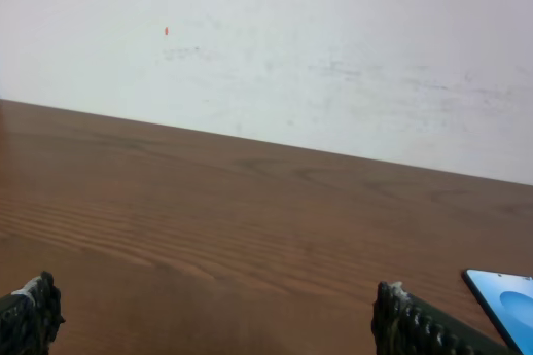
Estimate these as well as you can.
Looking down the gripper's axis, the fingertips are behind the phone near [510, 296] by 7.0 in.
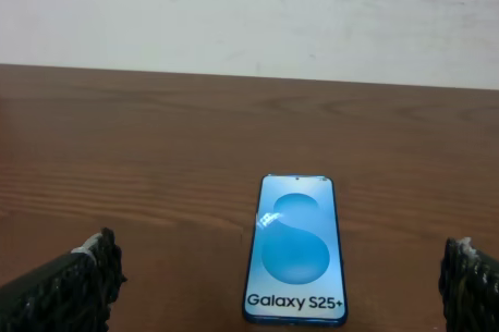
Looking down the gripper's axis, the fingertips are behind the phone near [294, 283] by 4.7 in.
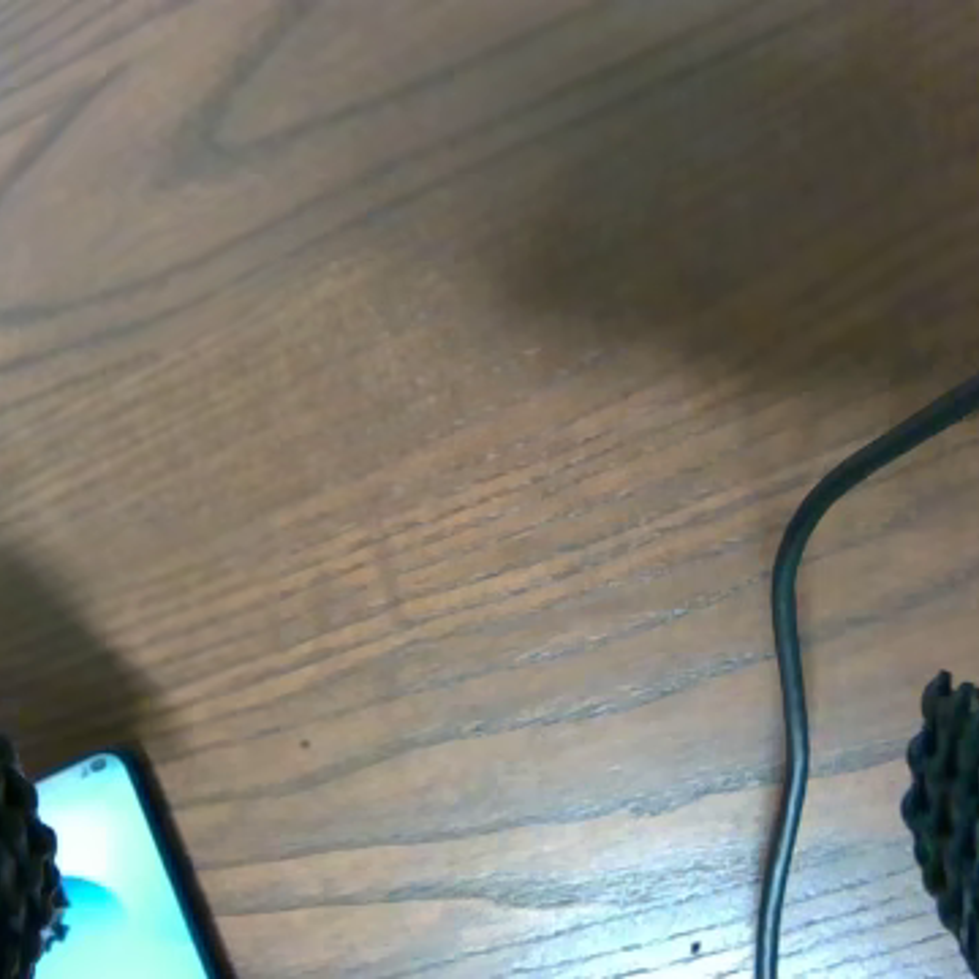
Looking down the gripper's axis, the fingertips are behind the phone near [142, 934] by 4.0 in.
